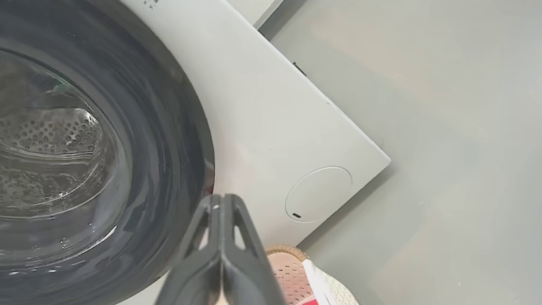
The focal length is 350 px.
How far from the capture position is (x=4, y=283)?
16.95 inches

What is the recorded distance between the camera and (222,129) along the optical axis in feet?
1.40

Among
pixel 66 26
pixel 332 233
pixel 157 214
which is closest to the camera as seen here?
pixel 66 26

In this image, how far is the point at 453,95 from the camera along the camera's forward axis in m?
0.59

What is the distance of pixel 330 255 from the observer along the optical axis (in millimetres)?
592

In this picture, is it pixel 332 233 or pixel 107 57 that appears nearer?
pixel 107 57

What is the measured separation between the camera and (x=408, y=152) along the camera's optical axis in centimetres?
59.7

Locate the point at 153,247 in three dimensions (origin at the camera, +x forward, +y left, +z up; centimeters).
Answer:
(45.2, 16.1, -12.9)

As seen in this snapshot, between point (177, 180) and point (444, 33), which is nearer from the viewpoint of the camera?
point (177, 180)

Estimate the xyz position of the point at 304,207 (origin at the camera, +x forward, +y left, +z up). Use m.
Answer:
(0.552, -0.053, -0.088)

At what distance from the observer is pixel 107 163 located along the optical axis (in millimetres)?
432

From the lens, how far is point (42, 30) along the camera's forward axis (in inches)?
12.19

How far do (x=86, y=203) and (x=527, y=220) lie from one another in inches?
22.10

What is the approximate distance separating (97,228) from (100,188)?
0.06 m

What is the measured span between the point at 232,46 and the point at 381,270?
0.38 metres

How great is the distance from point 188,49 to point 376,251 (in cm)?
40.2

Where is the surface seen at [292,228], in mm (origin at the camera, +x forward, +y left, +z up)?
(567, -36, -126)

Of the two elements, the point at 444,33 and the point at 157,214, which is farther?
the point at 444,33

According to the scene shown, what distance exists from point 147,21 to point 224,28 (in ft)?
0.26

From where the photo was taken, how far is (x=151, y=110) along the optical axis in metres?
0.37

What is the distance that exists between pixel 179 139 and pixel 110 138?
92 mm

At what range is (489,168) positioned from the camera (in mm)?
495

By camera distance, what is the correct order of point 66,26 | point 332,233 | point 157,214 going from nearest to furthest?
1. point 66,26
2. point 157,214
3. point 332,233
